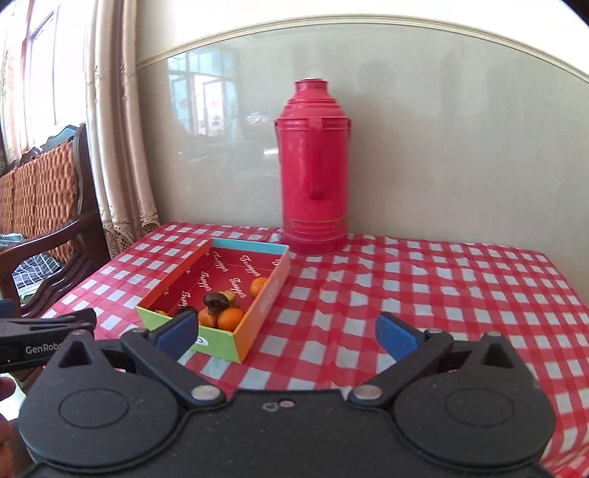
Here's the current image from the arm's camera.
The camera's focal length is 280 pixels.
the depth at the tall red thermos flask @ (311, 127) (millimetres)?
432
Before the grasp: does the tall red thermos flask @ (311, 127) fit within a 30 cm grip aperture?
Yes.
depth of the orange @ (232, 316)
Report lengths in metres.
0.359
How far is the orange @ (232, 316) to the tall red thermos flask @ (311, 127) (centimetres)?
32.8
